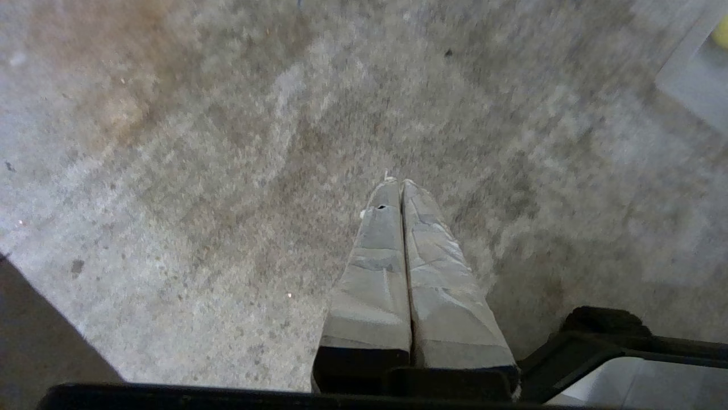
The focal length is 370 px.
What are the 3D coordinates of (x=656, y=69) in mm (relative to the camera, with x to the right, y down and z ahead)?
(468, -227, 584)

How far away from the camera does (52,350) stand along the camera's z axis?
1.881 ft

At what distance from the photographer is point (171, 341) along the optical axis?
0.575m

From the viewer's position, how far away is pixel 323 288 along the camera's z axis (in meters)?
0.577

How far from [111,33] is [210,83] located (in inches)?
7.05

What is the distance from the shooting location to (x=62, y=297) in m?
0.575

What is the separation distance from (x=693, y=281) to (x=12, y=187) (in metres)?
1.090

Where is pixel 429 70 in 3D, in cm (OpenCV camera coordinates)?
(10.4, -22.4, 58.3)

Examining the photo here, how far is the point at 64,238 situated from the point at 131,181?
139 millimetres

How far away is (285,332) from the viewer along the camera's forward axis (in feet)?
1.889

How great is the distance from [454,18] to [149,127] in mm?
516

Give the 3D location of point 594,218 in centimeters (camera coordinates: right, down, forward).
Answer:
(36.6, 1.3, 58.1)

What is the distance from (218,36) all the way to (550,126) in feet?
1.800

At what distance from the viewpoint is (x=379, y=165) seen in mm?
581

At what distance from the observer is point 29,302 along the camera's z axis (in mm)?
575

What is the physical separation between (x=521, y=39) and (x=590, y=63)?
116 mm

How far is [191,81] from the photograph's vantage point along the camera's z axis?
1.909 ft

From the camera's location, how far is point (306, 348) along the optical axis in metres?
0.576
